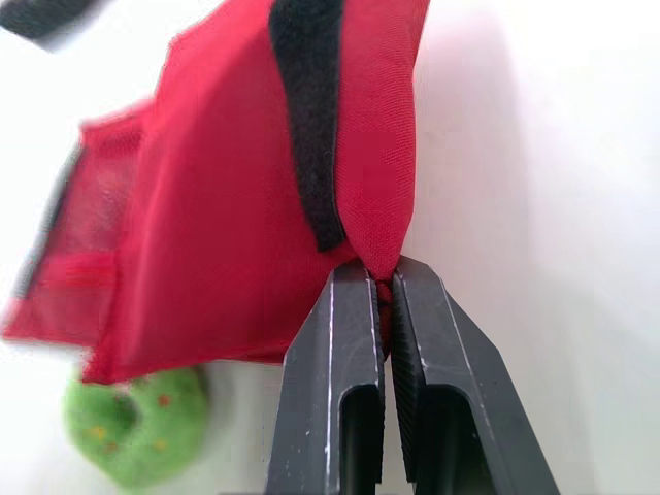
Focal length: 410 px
Operator: Depth reading at the spot at pixel x=198, y=431?
a: 164 mm b: 109 mm
Robot: a
Operator: Work out how far the spot at pixel x=114, y=375 is from the spot at pixel x=271, y=111.
a: 97 mm b: 54 mm c: 175 mm
Robot: a
Operator: What is the distance between the spot at pixel x=342, y=245 and the spot at pixel x=536, y=85, measured point to point?
a: 109 mm b: 37 mm c: 22 mm d: 64 mm
Robot: a
Operator: Camera-to-spot at pixel x=114, y=375 range?
a: 128 mm b: 276 mm c: 59 mm
Robot: a
Operator: What's the camera depth reading for the spot at pixel x=271, y=111?
a: 79 mm b: 260 mm c: 175 mm d: 118 mm
Robot: d
Operator: Using depth, how far is the spot at pixel x=509, y=34 from the spot at pixel x=413, y=284?
a: 70 mm b: 142 mm
Robot: b
Operator: Please verify whether the lens is less than 400 mm from the spot at pixel x=509, y=34.
a: No b: Yes
Robot: b
Operator: What depth does the camera see the spot at pixel x=536, y=85 at?
a: 147 mm b: 307 mm c: 638 mm
Robot: a
